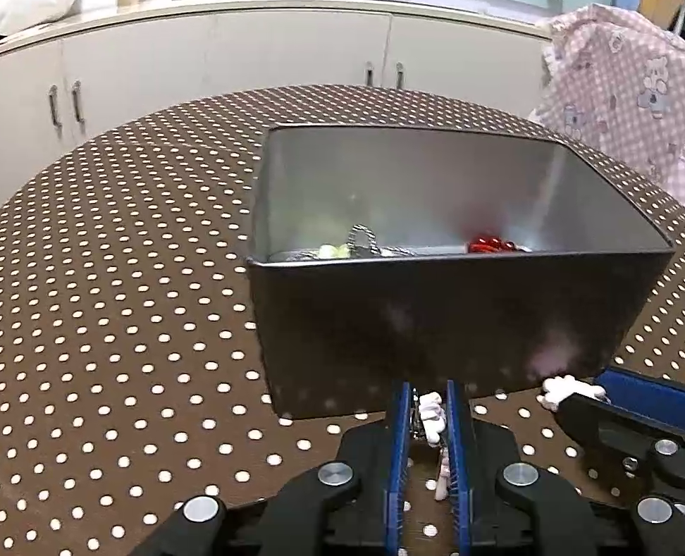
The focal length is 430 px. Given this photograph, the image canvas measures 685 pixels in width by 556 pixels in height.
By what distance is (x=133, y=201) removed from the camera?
0.248m

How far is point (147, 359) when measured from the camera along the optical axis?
0.523ft

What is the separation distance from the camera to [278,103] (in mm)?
384

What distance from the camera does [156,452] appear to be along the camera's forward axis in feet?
0.426

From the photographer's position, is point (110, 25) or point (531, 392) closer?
point (531, 392)

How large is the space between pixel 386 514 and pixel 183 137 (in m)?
0.327

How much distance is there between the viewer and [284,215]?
19.5cm

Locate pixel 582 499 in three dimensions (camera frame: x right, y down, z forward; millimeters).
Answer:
(41, 40, 61)

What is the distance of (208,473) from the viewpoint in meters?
0.126

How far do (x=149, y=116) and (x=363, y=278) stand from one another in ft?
1.151

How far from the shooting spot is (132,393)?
0.147 metres

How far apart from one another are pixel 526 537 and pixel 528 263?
74 mm

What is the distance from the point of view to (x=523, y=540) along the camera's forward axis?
0.058m

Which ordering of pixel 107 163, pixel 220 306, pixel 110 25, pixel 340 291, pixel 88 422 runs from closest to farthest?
1. pixel 340 291
2. pixel 88 422
3. pixel 220 306
4. pixel 107 163
5. pixel 110 25

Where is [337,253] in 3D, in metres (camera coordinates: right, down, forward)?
(-0.002, -0.011, 0.202)

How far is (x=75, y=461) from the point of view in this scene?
122 millimetres

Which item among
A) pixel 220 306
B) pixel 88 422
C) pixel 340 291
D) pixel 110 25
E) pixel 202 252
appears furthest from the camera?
pixel 110 25

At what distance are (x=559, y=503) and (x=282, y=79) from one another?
0.951 m

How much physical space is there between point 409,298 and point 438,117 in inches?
12.62

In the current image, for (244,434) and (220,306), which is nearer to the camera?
(244,434)

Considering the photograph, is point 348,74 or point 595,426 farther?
point 348,74

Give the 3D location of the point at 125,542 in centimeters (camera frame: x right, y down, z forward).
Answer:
(-7.1, 7.9, 10.3)

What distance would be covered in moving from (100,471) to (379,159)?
165 mm
